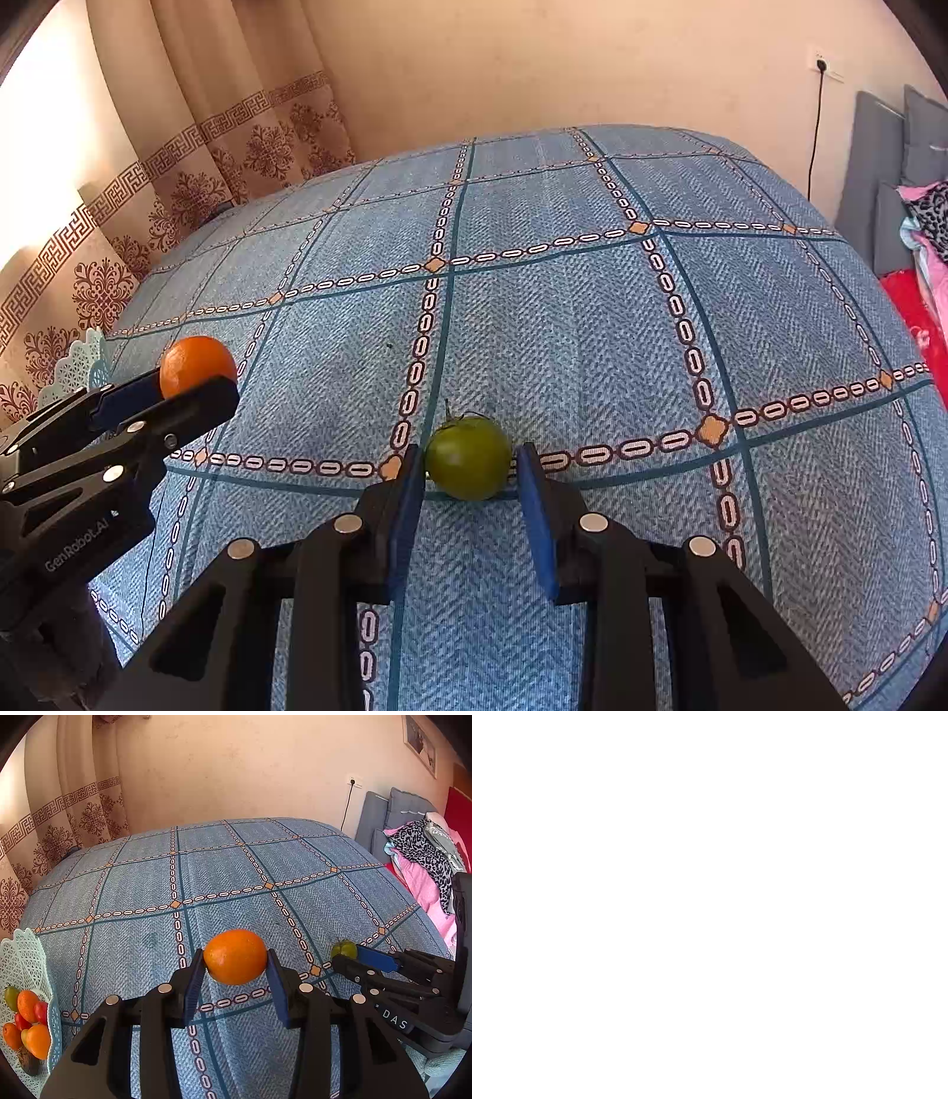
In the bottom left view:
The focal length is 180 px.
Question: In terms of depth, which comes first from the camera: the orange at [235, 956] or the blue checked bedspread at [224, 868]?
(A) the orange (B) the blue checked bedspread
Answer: A

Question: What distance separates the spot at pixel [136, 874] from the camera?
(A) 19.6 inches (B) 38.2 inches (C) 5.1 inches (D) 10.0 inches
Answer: D

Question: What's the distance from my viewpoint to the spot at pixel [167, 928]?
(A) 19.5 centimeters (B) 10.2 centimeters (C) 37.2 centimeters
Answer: A

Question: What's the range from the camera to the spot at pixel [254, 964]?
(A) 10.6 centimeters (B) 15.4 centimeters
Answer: A

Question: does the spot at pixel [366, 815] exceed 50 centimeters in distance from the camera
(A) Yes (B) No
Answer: A

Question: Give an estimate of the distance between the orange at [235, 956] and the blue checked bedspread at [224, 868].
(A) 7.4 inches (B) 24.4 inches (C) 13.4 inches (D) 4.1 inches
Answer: A

